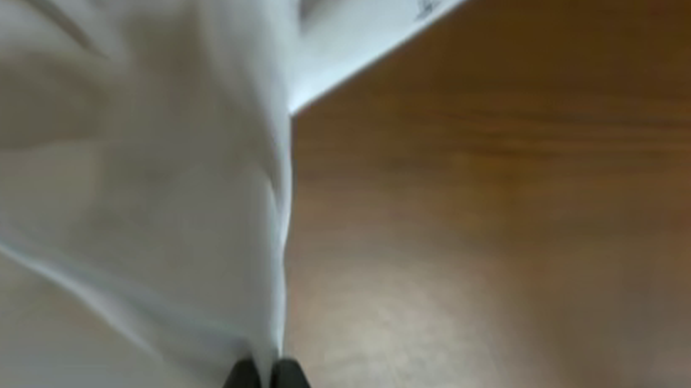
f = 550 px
**Point (520, 163) nearer to the lens than point (10, 76)? Reply YES or NO.**
NO

**Under 610 mm from the camera, point (601, 148)? Reply YES or NO.**
YES

**How far into the scene is point (543, 232), counting from the camera, in millimeters?**
361

**Estimate the camera's range to point (295, 116). (in millimeters)**
262

